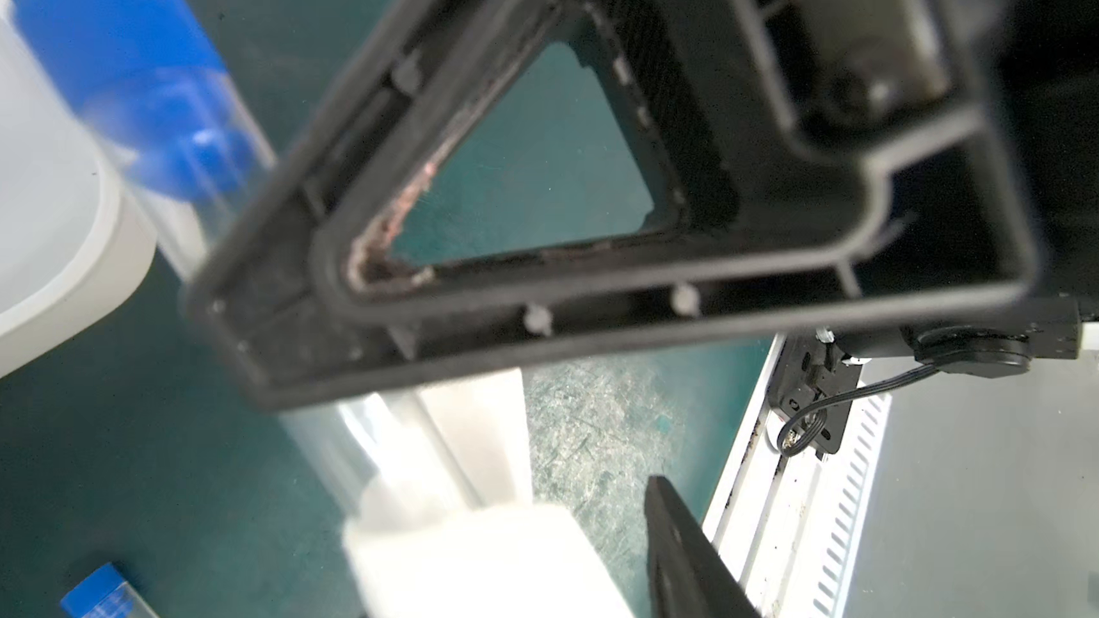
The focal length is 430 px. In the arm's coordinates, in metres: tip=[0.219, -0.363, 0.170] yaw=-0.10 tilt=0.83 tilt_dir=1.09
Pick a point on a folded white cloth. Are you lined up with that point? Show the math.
Folded white cloth: pixel (484, 572)
Spot straight below the gripper: (451, 444)
Gap right in the image ≈ -0.024 m, after correcting for the viewing angle (in raw pixels, the point is right of the landing spot)
Gap up in the image ≈ 0.002 m
Image right, in the arm's axes = (cos(yaw), sin(yaw)) = (cos(-0.10), sin(-0.10)) = (0.995, -0.100)
Image up, in the arm's axes = (-sin(yaw), cos(yaw)) = (0.100, 0.995)
Move = gap right · image right + gap up · image up = -0.024 · (0.995, -0.100) + 0.002 · (0.100, 0.995) = (-0.024, 0.004) m
Goal = tip + move = (0.219, -0.363) + (-0.024, 0.004) = (0.195, -0.359) m
Distance to move = √((-0.024)² + 0.004²) = 0.024 m
Lined up (within 0.02 m)? 0.024 ≥ 0.02, so no
